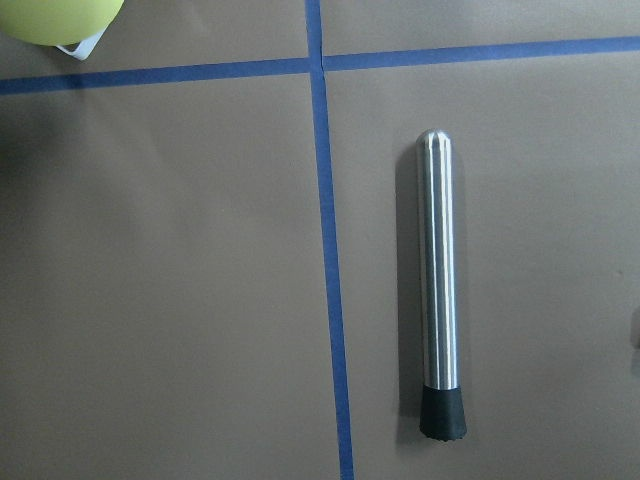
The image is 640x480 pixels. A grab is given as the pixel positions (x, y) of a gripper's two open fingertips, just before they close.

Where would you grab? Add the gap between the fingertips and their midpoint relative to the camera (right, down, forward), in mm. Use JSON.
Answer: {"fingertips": [[404, 285], [467, 283]], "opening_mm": 45, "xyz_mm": [81, 29, 326]}

